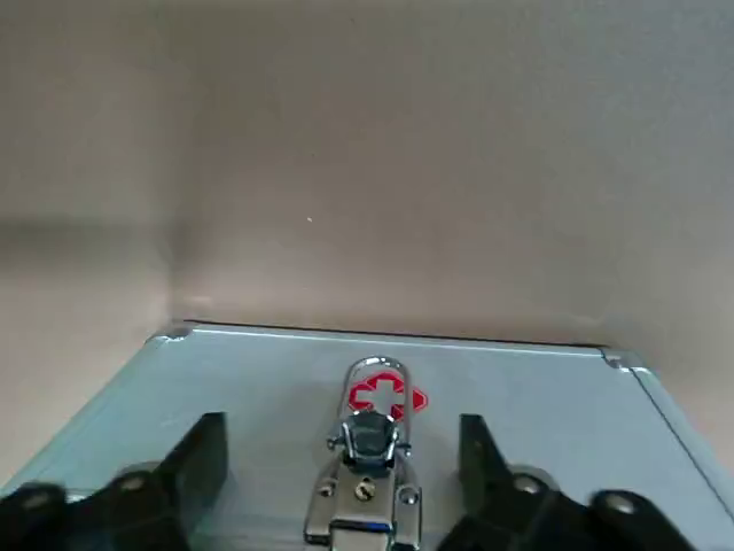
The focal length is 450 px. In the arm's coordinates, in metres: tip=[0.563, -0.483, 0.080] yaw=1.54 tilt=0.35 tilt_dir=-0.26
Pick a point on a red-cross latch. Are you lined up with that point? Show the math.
Red-cross latch: at (373, 428)
Spot straight below the gripper: (345, 426)
Error right in the image ~ 0.011 m
Error up in the image ~ 0.013 m
Image right, in the arm's axes = (cos(yaw), sin(yaw)) = (cos(1.54), sin(1.54)) = (0.031, 1.000)
Image up, in the arm's axes = (-sin(yaw), cos(yaw)) = (-1.000, 0.031)
Move = error right * image right + error up * image up = 0.011 * (0.031, 1.000) + 0.013 * (-1.000, 0.031) = (-0.013, 0.011) m
Target = tip + move = (0.563, -0.483) + (-0.013, 0.011) = (0.550, -0.472) m
Length of the move = sqrt((-0.013)**2 + 0.011**2) = 0.017 m
Lined up (within 0.02 m)? 0.017 < 0.02, so yes
